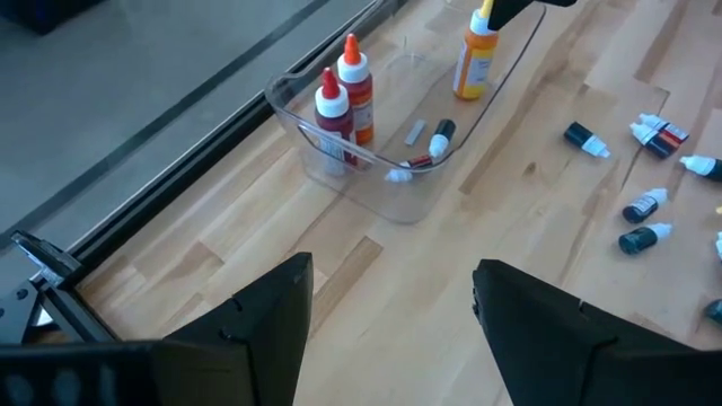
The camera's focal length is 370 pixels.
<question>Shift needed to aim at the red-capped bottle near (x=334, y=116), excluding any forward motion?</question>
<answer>Just 4cm left and 2cm up.</answer>
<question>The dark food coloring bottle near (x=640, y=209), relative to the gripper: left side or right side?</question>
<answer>I'm going with right.</answer>
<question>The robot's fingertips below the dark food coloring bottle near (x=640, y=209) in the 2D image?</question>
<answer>Yep.</answer>
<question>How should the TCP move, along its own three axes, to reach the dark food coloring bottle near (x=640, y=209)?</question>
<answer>Go 25cm right, 6cm down and 23cm forward.</answer>
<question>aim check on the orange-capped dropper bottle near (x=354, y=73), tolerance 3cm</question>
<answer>nope</answer>
